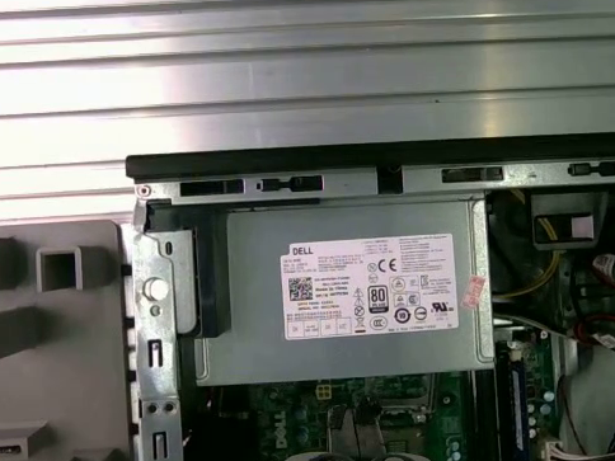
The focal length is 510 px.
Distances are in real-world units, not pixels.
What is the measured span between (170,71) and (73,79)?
0.249 feet

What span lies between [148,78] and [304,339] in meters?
0.26

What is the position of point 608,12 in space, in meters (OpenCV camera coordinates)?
(0.237, -0.172, 0.386)

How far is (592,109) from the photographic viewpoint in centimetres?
38.4

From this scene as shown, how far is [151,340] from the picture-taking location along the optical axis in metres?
0.21

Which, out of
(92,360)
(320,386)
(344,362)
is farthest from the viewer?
(92,360)

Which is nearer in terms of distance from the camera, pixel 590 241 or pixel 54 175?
pixel 590 241

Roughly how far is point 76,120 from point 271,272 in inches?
9.96

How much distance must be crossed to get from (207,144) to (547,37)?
0.28 m

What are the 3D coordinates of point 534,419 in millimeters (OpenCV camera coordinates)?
(159, 133, 346)

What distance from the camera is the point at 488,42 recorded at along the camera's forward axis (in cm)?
38.7

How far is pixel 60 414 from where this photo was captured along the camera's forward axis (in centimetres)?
37.6

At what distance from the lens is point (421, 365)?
0.731ft

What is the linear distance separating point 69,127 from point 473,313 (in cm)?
32.7

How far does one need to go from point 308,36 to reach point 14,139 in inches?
9.41

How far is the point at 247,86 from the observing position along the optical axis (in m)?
0.39

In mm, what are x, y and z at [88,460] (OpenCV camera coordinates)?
(-159, 167, 366)

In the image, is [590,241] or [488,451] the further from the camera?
[488,451]

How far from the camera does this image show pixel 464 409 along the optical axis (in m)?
0.36

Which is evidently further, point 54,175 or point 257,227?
point 54,175

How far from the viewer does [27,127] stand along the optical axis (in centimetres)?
39.0

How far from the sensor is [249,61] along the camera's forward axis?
389mm

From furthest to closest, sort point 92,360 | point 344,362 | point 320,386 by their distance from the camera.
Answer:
point 92,360 > point 320,386 > point 344,362
